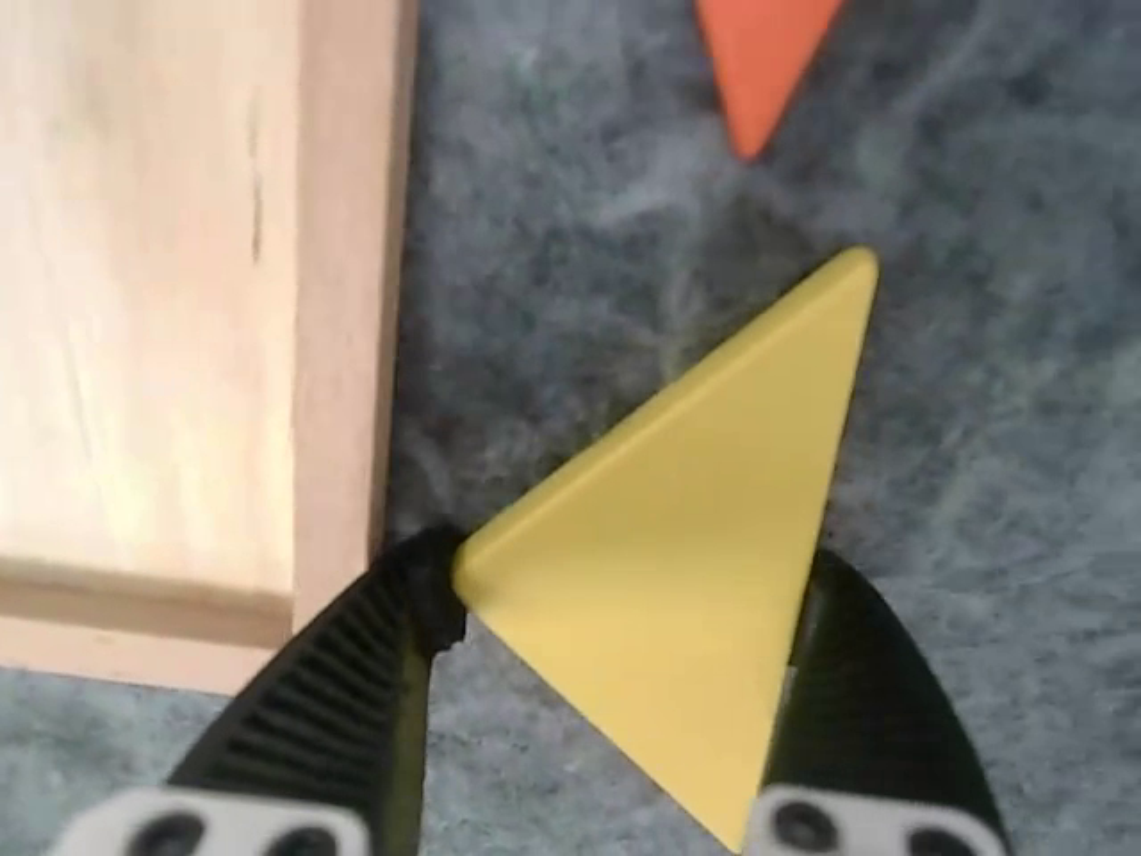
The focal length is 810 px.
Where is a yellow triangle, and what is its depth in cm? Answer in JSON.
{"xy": [644, 578], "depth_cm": 11.1}
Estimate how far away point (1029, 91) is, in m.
0.09
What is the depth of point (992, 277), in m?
0.10
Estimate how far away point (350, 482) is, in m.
0.11
